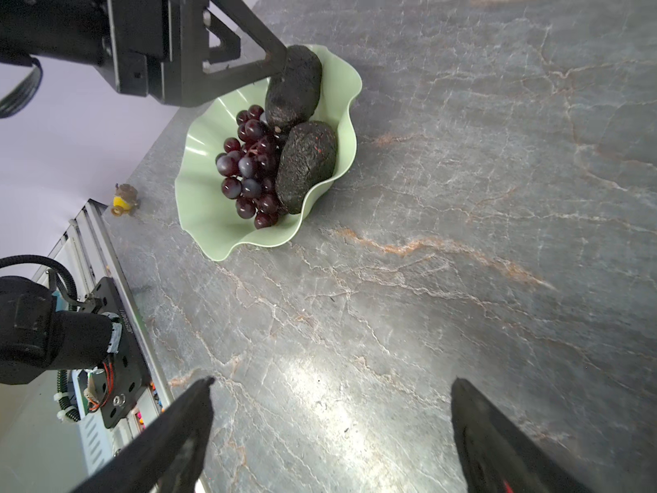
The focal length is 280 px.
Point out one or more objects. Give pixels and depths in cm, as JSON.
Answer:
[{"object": "grapes", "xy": [249, 174], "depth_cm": 26.5}, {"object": "fruit bowl", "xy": [204, 238], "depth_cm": 27.4}]

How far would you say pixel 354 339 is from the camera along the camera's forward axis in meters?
0.236

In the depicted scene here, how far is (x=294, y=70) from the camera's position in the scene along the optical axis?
25.3 cm

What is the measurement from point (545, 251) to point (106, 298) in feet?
1.740

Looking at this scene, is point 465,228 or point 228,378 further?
point 228,378

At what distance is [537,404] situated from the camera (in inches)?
6.84

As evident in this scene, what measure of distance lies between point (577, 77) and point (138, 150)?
0.675m

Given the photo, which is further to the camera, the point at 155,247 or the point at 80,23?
the point at 155,247

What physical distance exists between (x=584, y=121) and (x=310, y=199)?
0.713 ft

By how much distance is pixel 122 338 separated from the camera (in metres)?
0.359

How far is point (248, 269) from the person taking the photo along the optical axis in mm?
313

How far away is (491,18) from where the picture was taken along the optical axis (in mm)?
269

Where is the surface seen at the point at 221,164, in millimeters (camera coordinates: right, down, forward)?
(-100, -71, 256)

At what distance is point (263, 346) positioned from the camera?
0.275 meters

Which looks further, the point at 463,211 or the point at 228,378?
the point at 228,378

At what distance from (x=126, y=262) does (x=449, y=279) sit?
460mm

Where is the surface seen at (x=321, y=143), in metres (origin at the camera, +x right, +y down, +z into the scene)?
(-0.006, -0.082, 0.235)

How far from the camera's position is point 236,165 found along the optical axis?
261mm
